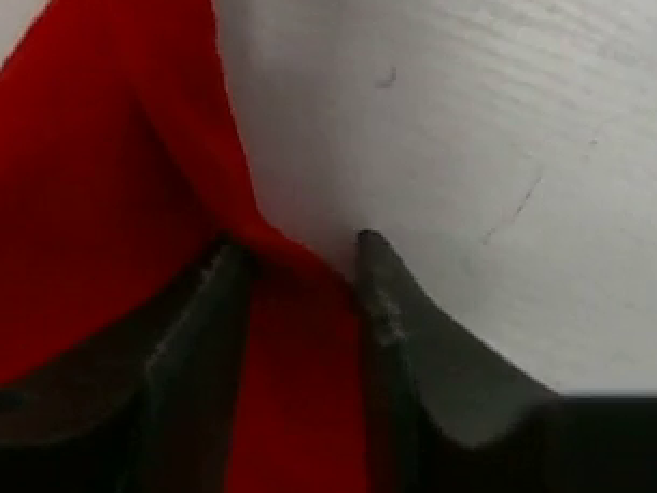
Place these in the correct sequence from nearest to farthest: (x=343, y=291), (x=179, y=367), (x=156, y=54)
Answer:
1. (x=179, y=367)
2. (x=156, y=54)
3. (x=343, y=291)

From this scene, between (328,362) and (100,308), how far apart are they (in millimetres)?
42

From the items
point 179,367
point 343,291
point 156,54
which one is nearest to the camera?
point 179,367

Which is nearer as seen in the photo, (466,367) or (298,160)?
(466,367)

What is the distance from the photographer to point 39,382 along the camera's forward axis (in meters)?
0.08

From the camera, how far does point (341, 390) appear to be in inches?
6.20

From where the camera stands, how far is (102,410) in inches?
2.85

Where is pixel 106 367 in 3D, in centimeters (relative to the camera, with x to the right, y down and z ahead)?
(-2.2, 1.2, 8.6)

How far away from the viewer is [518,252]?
0.493 feet

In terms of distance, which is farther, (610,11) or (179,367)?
(610,11)

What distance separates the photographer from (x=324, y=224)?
0.490 ft

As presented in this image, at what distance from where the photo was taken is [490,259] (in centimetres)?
15.1

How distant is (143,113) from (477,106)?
0.182ft

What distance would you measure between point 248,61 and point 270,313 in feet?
0.15

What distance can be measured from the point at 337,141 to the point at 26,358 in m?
0.07

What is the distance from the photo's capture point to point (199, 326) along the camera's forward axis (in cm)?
9.9

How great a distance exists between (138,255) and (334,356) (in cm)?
3.9

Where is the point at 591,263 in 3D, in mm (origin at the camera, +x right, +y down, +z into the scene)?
(47, 3, 151)

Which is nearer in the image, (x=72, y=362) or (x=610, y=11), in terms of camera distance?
(x=72, y=362)

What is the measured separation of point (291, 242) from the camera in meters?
0.15

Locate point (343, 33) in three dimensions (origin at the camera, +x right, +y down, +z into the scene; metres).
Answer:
(0.002, -0.035, 0.137)

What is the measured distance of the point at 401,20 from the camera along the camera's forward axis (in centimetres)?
13.6
